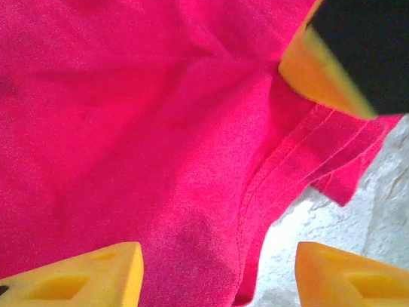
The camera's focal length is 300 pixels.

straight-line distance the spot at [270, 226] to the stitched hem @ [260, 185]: 1.5 inches
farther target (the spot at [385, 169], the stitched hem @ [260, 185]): the spot at [385, 169]
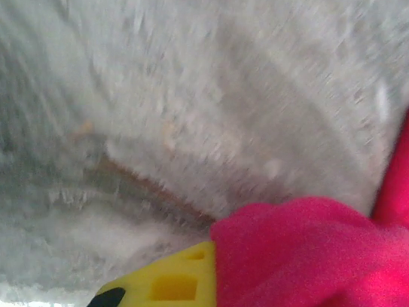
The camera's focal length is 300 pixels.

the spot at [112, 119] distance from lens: 4.0 inches
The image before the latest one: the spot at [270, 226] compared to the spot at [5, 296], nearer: the spot at [5, 296]
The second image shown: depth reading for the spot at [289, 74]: 5.7 inches
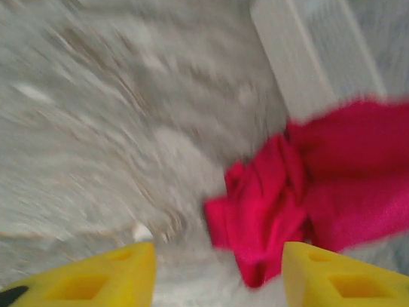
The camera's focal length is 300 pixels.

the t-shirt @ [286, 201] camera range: 15.5 inches
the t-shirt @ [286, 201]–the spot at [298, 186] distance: 1.2 inches
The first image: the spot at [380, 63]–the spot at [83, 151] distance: 5.1 inches
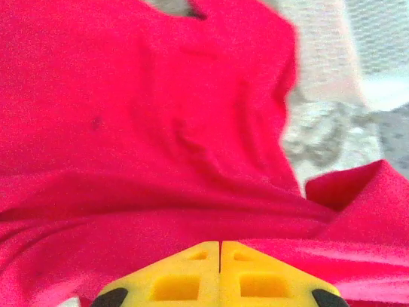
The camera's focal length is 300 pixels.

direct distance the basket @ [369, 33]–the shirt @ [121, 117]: 18.6 inches
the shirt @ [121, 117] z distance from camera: 10.5 inches
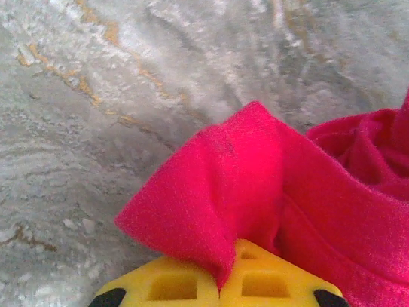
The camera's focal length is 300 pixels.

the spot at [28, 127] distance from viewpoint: 3.4 inches
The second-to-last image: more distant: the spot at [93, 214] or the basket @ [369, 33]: the basket @ [369, 33]
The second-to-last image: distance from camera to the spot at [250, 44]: 13.5 inches
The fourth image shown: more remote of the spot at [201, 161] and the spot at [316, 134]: the spot at [316, 134]
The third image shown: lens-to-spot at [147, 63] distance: 15.4 inches
